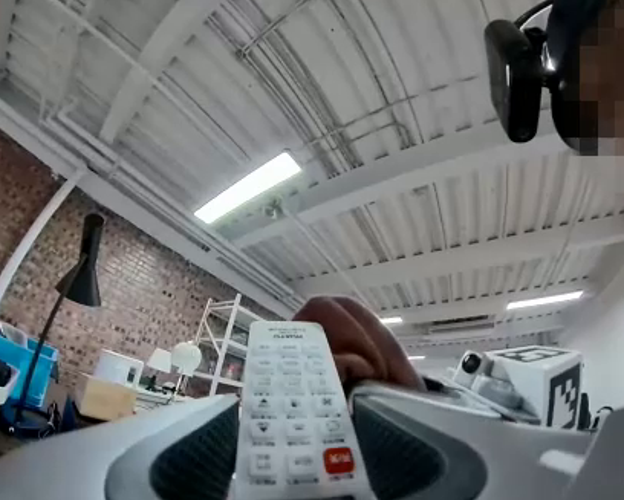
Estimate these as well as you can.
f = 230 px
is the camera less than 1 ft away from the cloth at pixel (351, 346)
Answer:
Yes.
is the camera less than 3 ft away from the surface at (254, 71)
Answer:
No.
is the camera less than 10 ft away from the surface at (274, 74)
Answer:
Yes.
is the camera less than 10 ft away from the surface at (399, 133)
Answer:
Yes.
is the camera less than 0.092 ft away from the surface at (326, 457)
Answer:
No.
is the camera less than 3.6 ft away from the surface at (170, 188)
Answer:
No.
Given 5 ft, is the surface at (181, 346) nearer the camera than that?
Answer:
Yes.
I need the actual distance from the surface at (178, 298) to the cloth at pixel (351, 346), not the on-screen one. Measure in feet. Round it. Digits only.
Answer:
10
